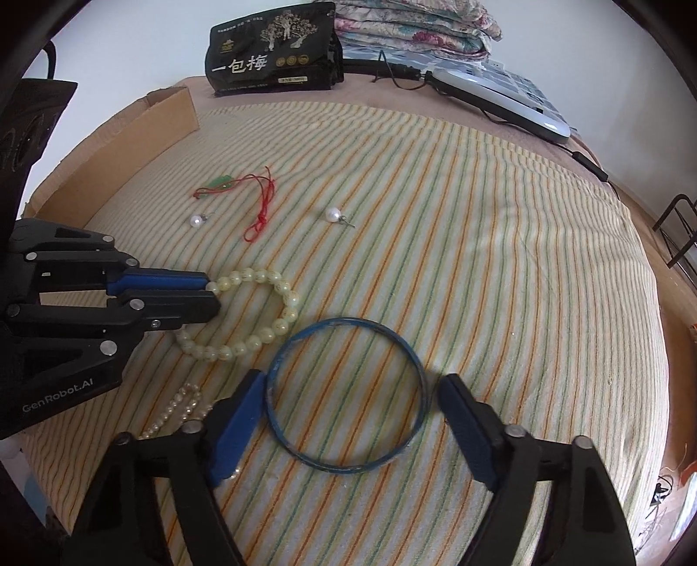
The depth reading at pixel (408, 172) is 179 mm.
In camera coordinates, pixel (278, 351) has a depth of 119 mm.
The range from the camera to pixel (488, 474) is 61 mm.
